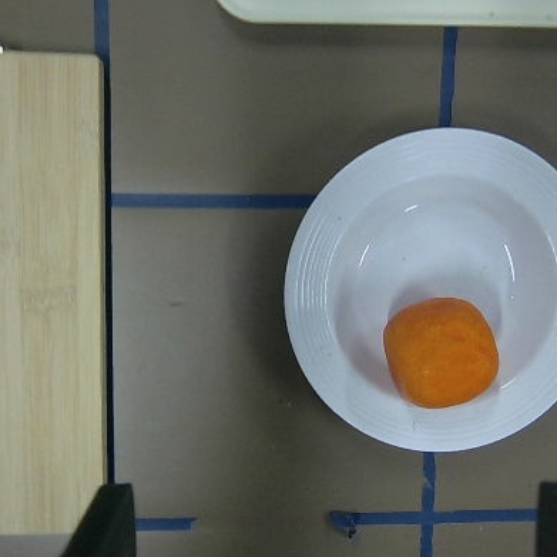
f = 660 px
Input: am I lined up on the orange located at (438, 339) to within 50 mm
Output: Nope.
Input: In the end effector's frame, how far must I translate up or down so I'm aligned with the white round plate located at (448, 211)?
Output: Move 5.9 cm up.
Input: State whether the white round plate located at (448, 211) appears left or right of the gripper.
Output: Right, I think.
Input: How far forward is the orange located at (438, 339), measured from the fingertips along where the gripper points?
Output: 26.2 cm forward.
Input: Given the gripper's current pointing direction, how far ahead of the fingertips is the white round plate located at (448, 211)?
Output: Around 31.5 cm to go.
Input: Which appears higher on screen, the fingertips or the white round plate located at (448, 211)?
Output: The white round plate located at (448, 211) is higher in the photo.
